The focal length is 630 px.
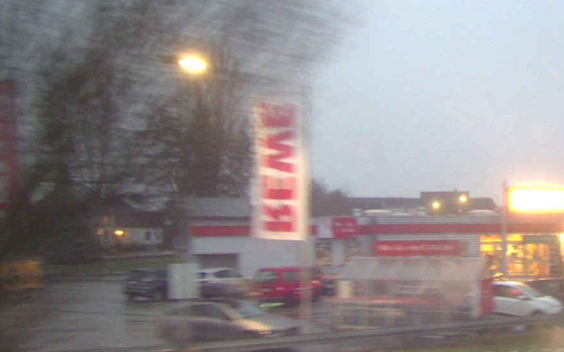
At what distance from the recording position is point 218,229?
44.5m

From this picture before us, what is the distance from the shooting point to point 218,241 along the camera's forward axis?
4449cm

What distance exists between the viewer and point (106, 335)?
879 inches

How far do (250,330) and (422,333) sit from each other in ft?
18.7

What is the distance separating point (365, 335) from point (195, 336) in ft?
16.7

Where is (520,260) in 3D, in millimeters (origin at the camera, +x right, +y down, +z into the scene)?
(20786, 7058, 52608)

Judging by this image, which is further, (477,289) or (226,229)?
(226,229)

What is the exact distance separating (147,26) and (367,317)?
20109 mm

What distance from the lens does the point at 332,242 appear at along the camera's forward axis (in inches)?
1803

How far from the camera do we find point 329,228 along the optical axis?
150 feet

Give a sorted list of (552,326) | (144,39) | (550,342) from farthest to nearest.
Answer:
(552,326), (550,342), (144,39)

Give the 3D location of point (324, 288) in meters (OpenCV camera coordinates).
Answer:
(2.37, 5.99, 34.49)

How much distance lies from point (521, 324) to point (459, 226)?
25.9 m

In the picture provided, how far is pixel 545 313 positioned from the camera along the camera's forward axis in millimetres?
19424

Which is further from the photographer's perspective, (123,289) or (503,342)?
(123,289)

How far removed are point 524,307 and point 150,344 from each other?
1261cm

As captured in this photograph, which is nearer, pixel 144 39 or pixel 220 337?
pixel 144 39

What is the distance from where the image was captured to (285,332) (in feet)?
58.3

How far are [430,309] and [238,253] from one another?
2754 centimetres

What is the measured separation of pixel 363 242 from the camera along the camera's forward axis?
46.3m

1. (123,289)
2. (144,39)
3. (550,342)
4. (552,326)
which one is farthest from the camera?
(123,289)

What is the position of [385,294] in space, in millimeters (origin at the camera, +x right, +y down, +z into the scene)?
(3884, 4294, 23310)

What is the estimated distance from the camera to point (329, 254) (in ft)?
150
